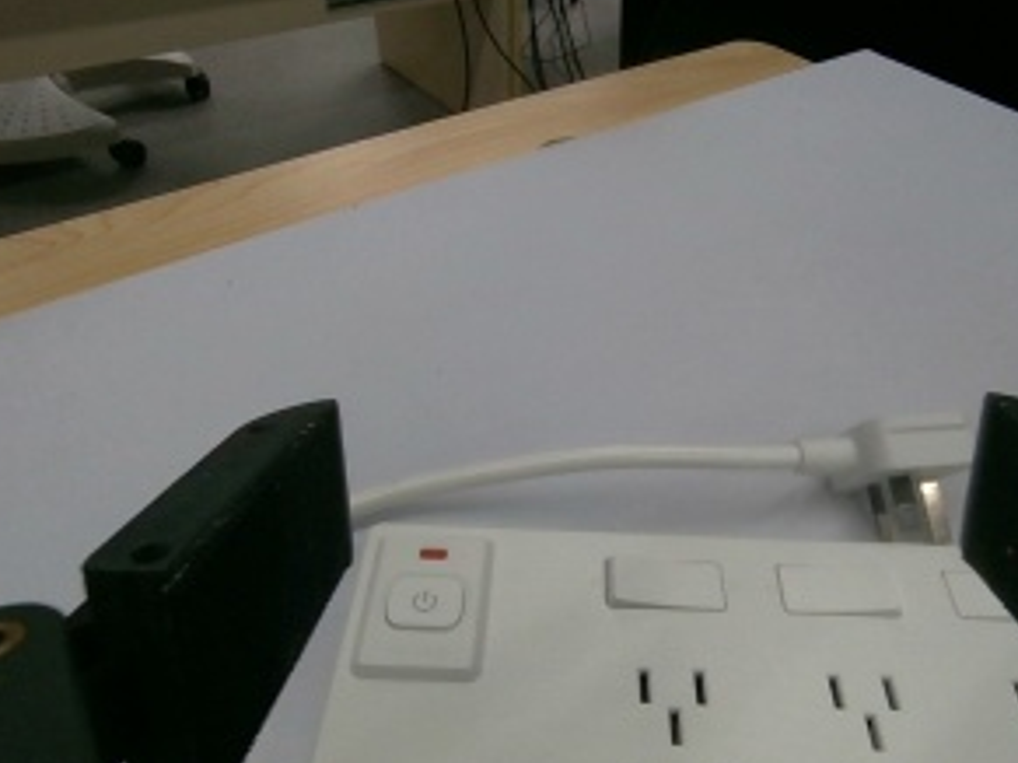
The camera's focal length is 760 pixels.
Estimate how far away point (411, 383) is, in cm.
27.2
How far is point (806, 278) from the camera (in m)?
0.334
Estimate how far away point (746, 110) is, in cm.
45.9
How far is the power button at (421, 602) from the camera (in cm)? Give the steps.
Real size ≈ 1.8 cm
Edge pixels: (386, 602), (463, 602)
Apparent size = 463 − 386 = 77 px
Depth = focal length × real size / apparent size = 760 × 1.8 / 77 = 17.8 cm
